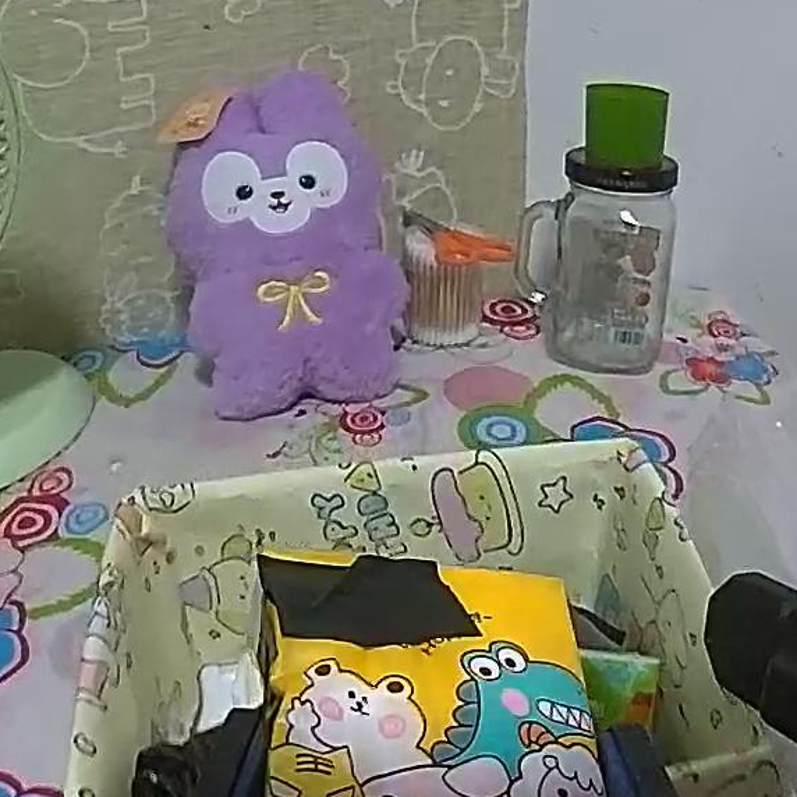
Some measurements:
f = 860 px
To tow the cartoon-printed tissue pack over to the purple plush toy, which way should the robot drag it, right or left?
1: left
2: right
1
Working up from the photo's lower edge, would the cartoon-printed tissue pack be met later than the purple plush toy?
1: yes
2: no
2
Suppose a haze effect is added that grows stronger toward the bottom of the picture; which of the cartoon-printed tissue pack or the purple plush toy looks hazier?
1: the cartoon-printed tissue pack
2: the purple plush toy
1
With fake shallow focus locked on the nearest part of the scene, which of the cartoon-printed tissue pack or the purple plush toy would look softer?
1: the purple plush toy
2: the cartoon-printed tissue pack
1
